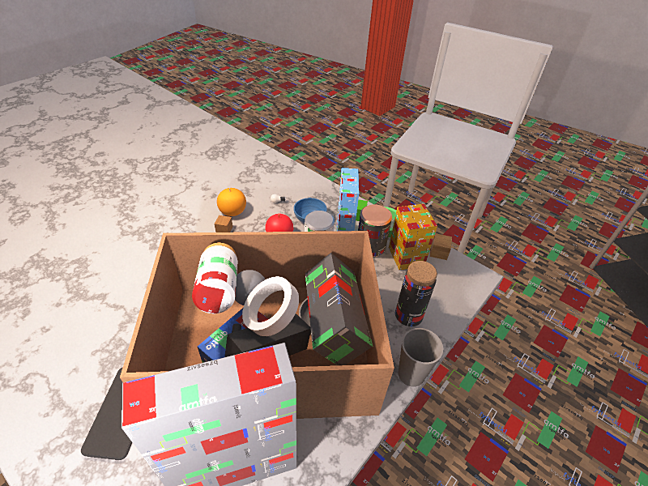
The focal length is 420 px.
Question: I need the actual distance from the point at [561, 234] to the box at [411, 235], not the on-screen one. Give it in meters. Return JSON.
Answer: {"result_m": 1.552}

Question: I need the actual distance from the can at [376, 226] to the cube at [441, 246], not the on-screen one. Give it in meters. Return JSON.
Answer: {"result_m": 0.176}

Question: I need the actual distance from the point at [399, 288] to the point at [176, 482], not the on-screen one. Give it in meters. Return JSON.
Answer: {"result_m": 0.583}

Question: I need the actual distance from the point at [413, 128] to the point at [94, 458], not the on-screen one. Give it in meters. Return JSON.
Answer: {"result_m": 1.662}

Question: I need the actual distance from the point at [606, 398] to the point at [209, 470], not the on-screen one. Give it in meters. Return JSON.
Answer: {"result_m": 1.509}

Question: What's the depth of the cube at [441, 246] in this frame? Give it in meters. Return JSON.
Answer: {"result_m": 1.011}

